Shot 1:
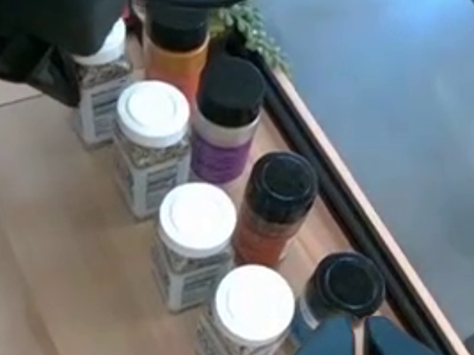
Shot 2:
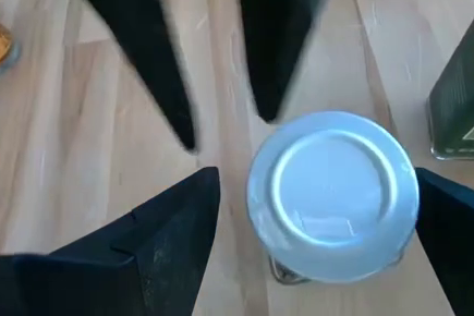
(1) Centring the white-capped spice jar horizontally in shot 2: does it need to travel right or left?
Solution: left
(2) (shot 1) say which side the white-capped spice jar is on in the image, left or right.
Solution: left
